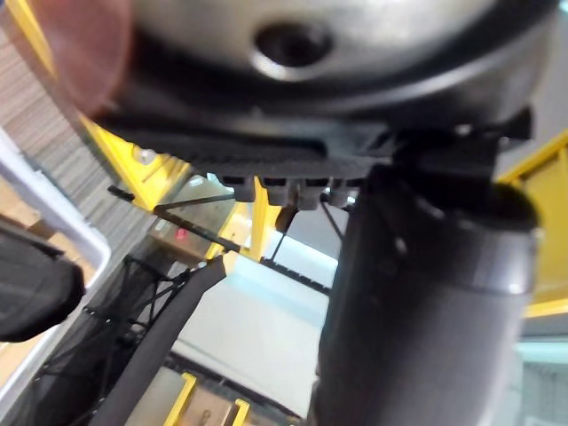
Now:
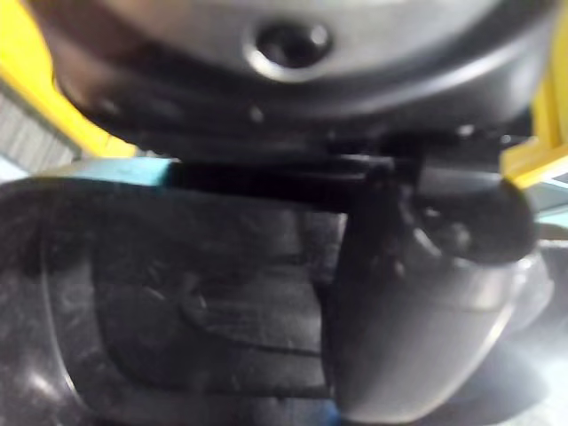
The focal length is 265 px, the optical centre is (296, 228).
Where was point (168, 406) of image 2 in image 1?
out of view
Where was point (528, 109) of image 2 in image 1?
on the gripper
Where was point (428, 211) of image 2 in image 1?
moved
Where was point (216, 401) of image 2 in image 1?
out of view
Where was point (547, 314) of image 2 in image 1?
out of view
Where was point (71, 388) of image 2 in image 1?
out of view
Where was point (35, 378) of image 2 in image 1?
out of view
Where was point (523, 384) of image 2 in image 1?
out of view
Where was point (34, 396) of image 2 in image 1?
out of view
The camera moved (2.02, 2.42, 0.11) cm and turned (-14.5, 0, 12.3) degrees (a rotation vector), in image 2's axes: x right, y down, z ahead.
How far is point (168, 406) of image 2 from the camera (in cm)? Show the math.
Match in image 1: out of view, so can't triangulate
Estimated depth: about 12.9 cm
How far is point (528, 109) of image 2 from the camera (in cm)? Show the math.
Match in image 1: it moves with the camera, so can't triangulate
Estimated depth: about 4.7 cm
